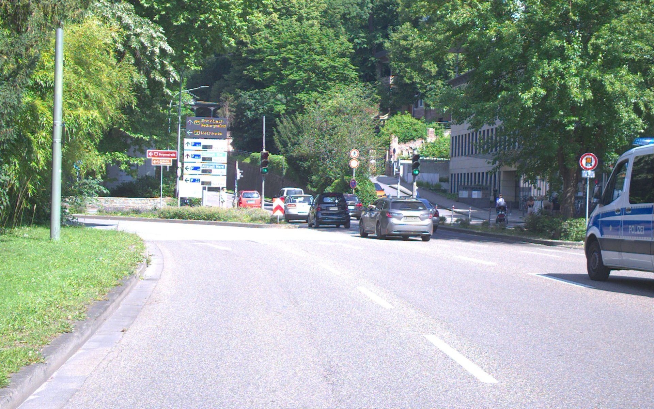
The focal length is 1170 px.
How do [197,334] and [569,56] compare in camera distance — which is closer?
[197,334]

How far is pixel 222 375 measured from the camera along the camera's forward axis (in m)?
9.54

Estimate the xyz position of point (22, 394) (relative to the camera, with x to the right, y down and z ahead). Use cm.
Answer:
(-208, 132, 803)

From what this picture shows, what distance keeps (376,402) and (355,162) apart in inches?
2613

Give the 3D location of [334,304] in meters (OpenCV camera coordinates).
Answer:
(0.13, 1.38, 15.55)

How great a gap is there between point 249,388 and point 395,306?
649 centimetres

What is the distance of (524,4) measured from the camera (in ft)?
125

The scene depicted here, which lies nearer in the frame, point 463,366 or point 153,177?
point 463,366

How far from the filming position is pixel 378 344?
11.5 meters

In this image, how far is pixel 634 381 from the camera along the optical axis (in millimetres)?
9317

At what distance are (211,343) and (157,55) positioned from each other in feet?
113

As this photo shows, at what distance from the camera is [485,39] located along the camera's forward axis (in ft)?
133

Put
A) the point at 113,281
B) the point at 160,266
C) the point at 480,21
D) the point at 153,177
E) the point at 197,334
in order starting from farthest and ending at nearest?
the point at 153,177 > the point at 480,21 > the point at 160,266 > the point at 113,281 > the point at 197,334

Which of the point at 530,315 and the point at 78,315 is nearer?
the point at 78,315

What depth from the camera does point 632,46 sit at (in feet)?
124

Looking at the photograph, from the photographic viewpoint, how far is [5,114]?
2067cm

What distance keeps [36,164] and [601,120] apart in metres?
18.5

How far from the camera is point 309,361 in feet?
33.9

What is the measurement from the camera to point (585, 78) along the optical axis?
37.2 m

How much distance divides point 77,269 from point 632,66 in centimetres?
2482

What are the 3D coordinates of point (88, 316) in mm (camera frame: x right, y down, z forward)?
(-2468, 1203, 12179)

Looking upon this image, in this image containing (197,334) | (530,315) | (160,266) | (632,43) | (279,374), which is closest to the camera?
(279,374)

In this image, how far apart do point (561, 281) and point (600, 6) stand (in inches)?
832
